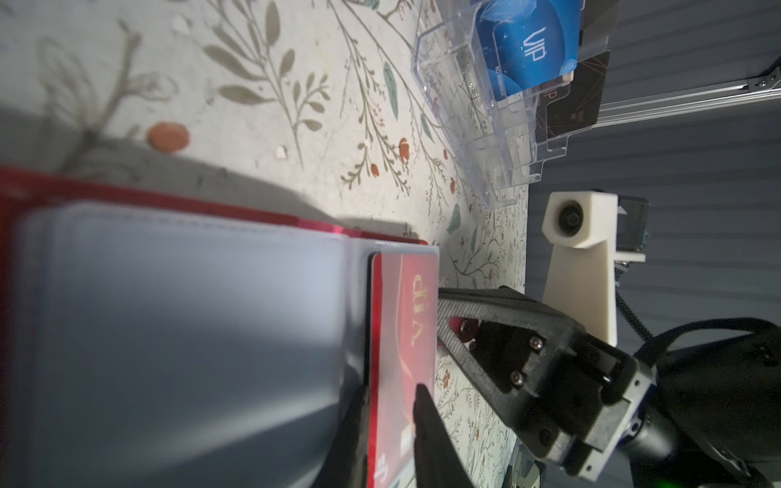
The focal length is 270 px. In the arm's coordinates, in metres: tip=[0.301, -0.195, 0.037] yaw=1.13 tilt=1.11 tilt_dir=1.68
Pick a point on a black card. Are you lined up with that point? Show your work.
Black card: pixel (573, 110)
Where the gripper would land if it went straight down: (382, 396)
Offset right in the image: about 0.214 m
Offset up in the image: about 0.165 m
Image right, in the arm's axes = (cos(yaw), sin(yaw)) = (cos(1.13), sin(1.13)) = (0.427, 0.904)
Image up, in the arm's axes = (-sin(yaw), cos(yaw)) = (-0.904, 0.427)
Move = offset right * image right + offset up * image up = 0.214 * (0.427, 0.904) + 0.165 * (-0.904, 0.427) = (-0.058, 0.264) m
Target = tip + move = (0.301, -0.195) + (-0.058, 0.264) = (0.243, 0.069) m
Distance to move = sqrt((-0.058)^2 + 0.264^2) = 0.270 m
Lined up (within 0.02 m)? 0.270 >= 0.02, so no
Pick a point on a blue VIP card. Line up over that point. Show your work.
Blue VIP card: pixel (527, 31)
Where the gripper would land if it went straight down: (382, 396)
Offset right in the image: about 0.100 m
Offset up in the image: about 0.171 m
Image right, in the arm's axes = (cos(yaw), sin(yaw)) = (cos(1.13), sin(1.13)) = (0.427, 0.904)
Image up, in the arm's axes = (-sin(yaw), cos(yaw)) = (-0.904, 0.427)
Move = offset right * image right + offset up * image up = 0.100 * (0.427, 0.904) + 0.171 * (-0.904, 0.427) = (-0.112, 0.163) m
Target = tip + move = (0.301, -0.195) + (-0.112, 0.163) = (0.189, -0.032) m
Distance to move = sqrt((-0.112)^2 + 0.163^2) = 0.198 m
Lined up before moving (within 0.02 m)? 0.198 >= 0.02, so no
